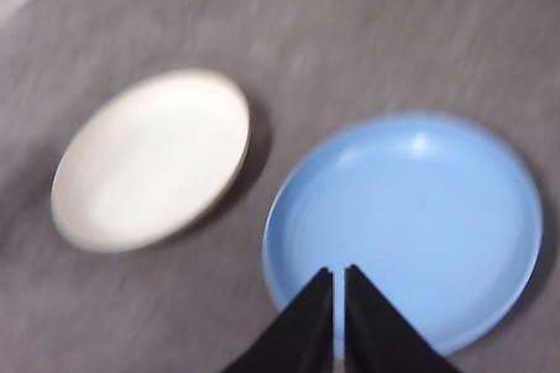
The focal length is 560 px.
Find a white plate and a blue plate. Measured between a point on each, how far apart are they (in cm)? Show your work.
White plate: at (151, 159), depth ≈ 53.8 cm
Blue plate: at (420, 199), depth ≈ 42.8 cm
Offset across the image ≈ 24.5 cm
Depth offset = 53.8 - 42.8 = 11.0 cm
Distance = √(offset across the image² + depth offset²) = √(24.5² + 11.0²) = 26.9 cm
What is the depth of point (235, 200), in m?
0.486
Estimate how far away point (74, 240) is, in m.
0.516
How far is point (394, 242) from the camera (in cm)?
41.2
